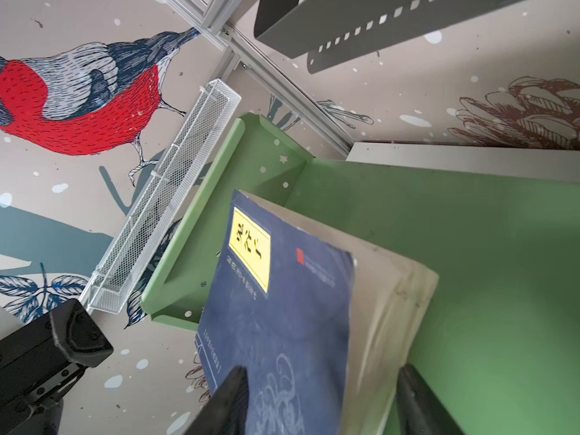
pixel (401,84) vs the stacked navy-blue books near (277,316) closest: The stacked navy-blue books near (277,316).
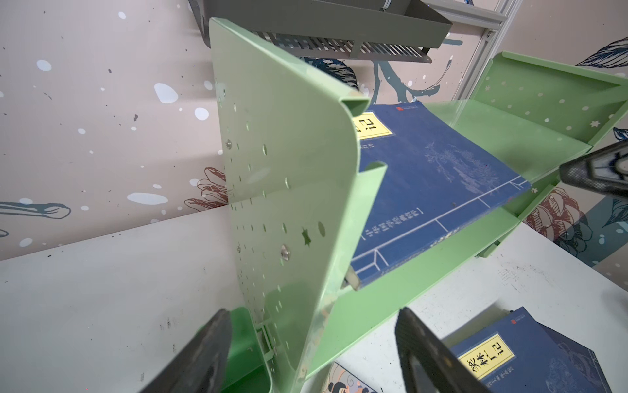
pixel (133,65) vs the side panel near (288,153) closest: The side panel near (288,153).
